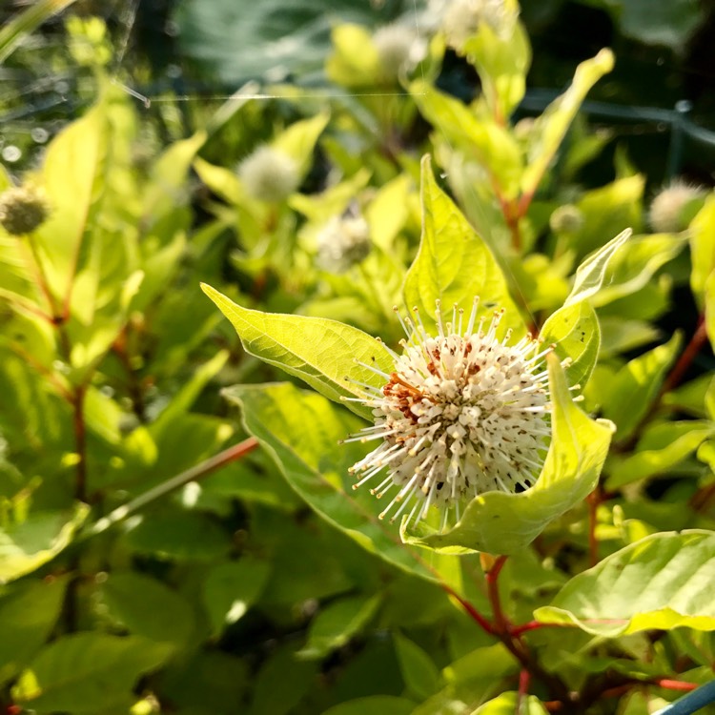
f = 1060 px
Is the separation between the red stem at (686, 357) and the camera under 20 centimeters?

No.

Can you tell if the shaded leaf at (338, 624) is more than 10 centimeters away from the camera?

Yes.

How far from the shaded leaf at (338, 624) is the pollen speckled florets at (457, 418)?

7.0 centimeters.

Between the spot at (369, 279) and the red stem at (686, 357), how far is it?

7.6 centimeters.

